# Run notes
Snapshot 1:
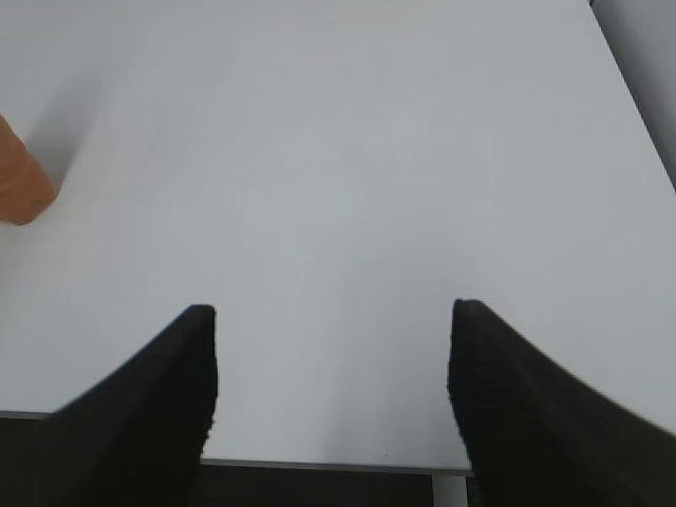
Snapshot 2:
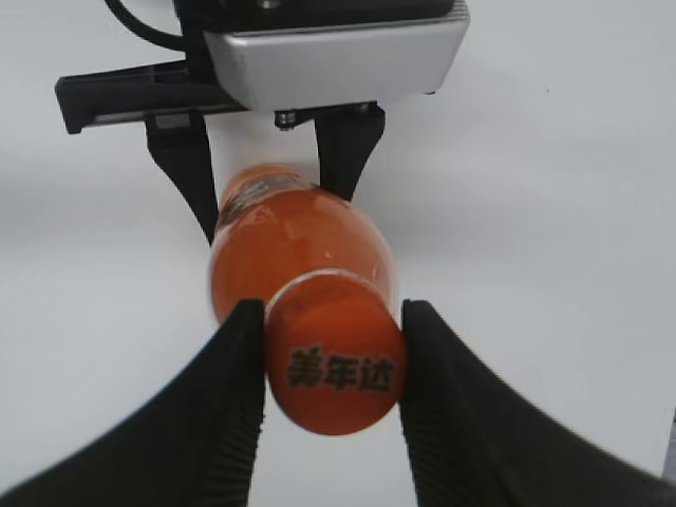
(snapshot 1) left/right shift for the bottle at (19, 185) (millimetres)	left by 253
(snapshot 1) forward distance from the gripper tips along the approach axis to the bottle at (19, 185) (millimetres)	314
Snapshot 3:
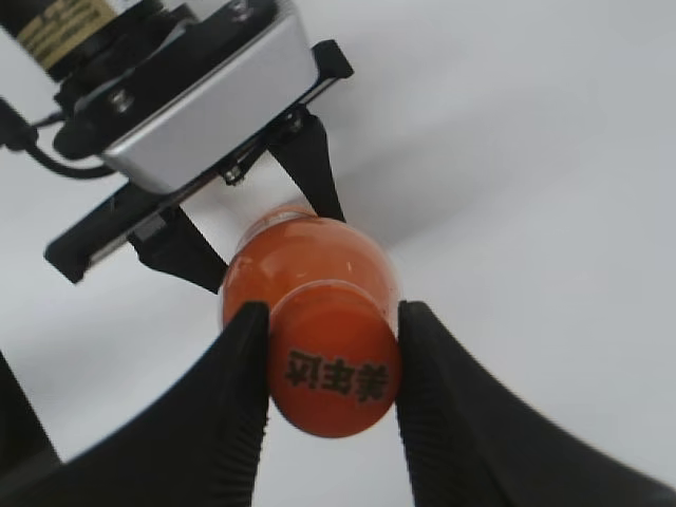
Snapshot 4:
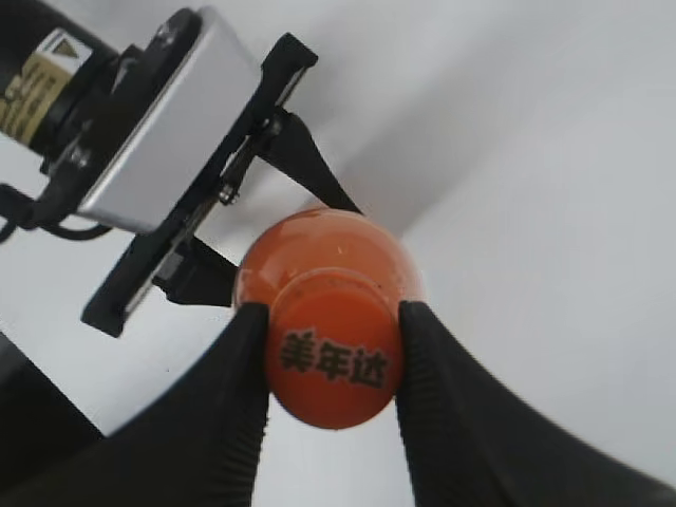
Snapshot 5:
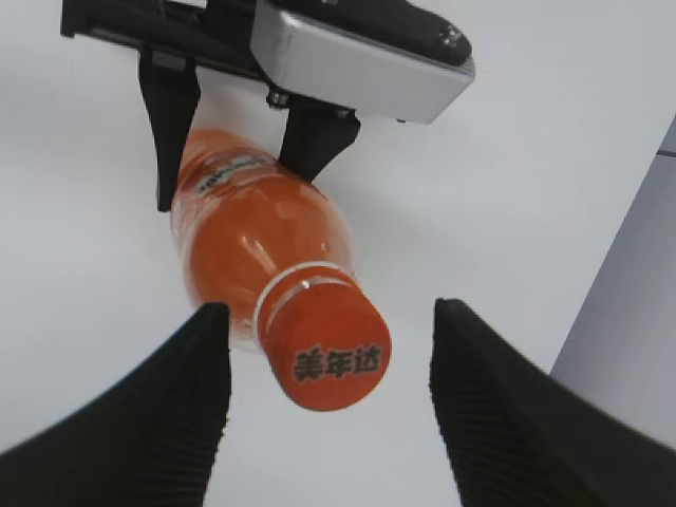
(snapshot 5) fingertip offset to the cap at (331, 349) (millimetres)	left by 1; down by 1; back by 1
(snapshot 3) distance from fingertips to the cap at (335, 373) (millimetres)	18
